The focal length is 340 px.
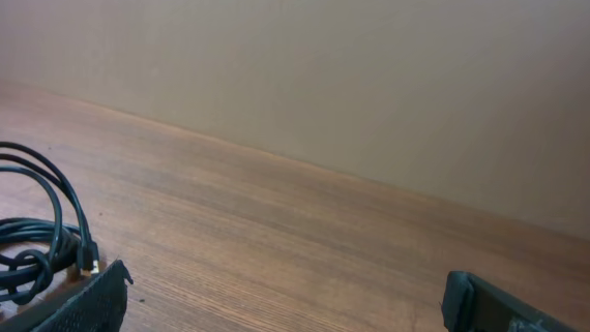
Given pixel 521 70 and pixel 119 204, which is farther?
pixel 521 70

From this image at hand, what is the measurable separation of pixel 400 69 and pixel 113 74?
56.2 cm

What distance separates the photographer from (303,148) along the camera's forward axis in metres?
0.639

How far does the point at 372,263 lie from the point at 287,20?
40.8 centimetres

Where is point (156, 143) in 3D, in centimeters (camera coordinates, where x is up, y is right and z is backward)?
(4.1, -24.7, -59.5)

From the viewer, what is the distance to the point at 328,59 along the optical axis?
0.569 m

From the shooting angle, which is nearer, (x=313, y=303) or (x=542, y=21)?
(x=313, y=303)

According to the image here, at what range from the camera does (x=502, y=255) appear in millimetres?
478

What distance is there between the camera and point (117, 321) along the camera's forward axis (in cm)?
9.0

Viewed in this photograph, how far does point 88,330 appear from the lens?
0.077 meters

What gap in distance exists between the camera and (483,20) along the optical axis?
1.624 ft

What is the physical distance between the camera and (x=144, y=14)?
618 millimetres

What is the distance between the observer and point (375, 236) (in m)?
0.463

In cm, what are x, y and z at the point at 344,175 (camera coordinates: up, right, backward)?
(-1.7, 9.1, -62.2)

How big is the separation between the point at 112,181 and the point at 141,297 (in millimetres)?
218

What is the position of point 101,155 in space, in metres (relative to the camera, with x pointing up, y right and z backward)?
(0.016, -0.303, -0.521)

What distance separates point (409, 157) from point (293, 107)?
0.226 m

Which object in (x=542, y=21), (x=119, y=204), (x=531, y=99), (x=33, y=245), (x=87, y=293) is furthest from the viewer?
(x=531, y=99)

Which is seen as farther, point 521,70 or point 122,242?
point 521,70

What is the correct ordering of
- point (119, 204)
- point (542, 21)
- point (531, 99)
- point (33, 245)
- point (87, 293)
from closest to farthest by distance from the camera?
1. point (87, 293)
2. point (33, 245)
3. point (119, 204)
4. point (542, 21)
5. point (531, 99)

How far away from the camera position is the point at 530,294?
0.410 metres

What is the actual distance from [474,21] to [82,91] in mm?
760

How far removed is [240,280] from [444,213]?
1.234 ft
